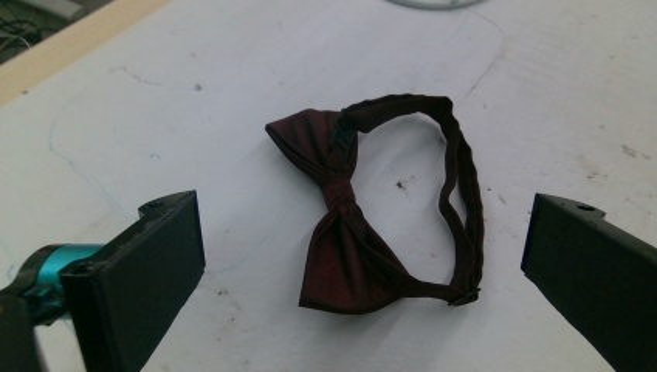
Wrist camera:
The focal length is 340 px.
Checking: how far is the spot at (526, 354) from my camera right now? 16 cm
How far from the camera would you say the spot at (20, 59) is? 28 cm
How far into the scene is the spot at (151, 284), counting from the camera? 7 cm
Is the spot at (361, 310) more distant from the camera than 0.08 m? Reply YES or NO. YES
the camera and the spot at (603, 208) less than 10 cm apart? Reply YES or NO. NO
